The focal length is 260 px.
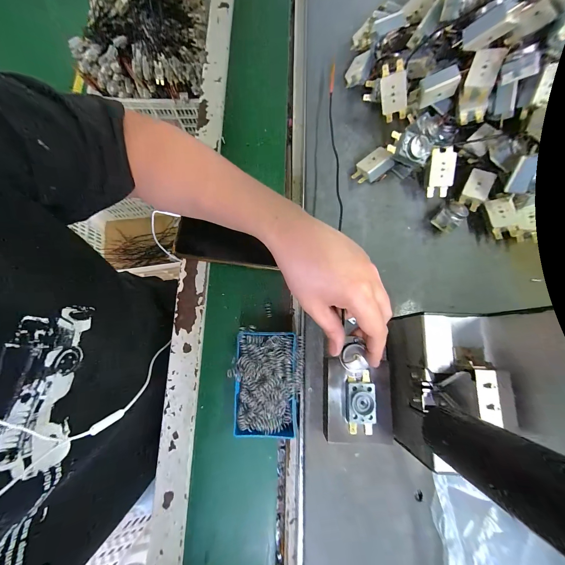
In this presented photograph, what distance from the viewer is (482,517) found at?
25.7 centimetres

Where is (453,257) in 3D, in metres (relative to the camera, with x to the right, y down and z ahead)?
(0.218, -0.032, 0.326)

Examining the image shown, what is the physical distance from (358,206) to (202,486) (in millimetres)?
395

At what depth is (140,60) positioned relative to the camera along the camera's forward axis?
78.6 centimetres

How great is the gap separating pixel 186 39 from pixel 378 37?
0.790m

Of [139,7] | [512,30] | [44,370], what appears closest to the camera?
[44,370]

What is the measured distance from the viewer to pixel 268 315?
0.337m

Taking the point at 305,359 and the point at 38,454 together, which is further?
the point at 305,359

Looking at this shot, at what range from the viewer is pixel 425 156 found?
30.0 centimetres

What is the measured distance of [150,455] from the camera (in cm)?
30.3

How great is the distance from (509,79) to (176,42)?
3.016ft

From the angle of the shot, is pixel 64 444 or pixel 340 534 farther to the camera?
pixel 340 534

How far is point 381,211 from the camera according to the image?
0.335 metres

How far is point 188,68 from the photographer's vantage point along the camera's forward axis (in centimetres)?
79.8

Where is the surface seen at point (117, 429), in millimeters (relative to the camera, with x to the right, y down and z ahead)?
(-177, 158, 274)

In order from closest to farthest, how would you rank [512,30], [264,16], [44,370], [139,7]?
[44,370] → [512,30] → [264,16] → [139,7]

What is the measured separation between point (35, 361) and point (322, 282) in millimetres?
224

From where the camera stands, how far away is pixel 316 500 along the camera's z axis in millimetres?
266

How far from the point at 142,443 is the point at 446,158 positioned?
493 mm

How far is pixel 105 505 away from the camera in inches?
9.58

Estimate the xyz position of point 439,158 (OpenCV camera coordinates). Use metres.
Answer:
(0.188, -0.148, 0.307)

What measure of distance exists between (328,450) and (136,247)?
3.495 feet

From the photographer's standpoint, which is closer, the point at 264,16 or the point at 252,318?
the point at 252,318
